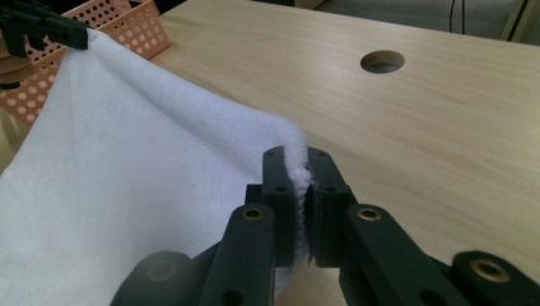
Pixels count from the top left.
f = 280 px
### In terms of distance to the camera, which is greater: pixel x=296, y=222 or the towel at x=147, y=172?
The towel at x=147, y=172.

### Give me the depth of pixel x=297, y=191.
0.088 m.

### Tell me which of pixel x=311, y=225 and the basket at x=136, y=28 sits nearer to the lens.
Pixel x=311, y=225.

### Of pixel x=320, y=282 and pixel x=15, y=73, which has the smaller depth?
Pixel x=320, y=282.

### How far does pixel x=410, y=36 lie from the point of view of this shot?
0.349 m.

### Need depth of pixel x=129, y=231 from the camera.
0.208 m.

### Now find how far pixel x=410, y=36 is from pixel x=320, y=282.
0.320 m.

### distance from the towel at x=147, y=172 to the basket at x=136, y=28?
0.359 m.

